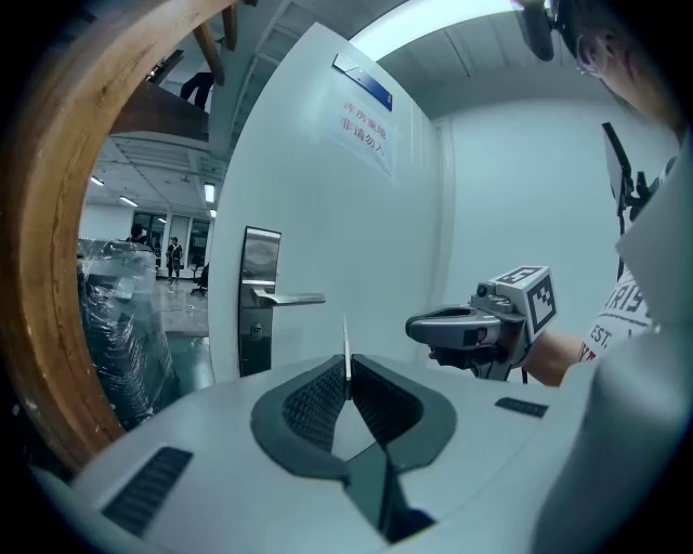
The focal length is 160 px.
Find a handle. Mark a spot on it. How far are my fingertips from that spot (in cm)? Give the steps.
Where the fingertips would meet: pixel (358, 352), depth ≈ 11.0 cm
Handle: pixel (265, 299), depth ≈ 26.6 cm
Ahead = object depth - fingertip depth = 26.6 - 11.0 = 15.6 cm
Right of the fingertips ≈ -15.0 cm
Down from the fingertips ≈ -1.6 cm
Distance = √(ahead² + right² + down²) = √(15.6² + (-15.0)² + (-1.6)²) = 21.7 cm
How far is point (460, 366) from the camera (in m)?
0.19
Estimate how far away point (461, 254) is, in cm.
72.0
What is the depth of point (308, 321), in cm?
39.6
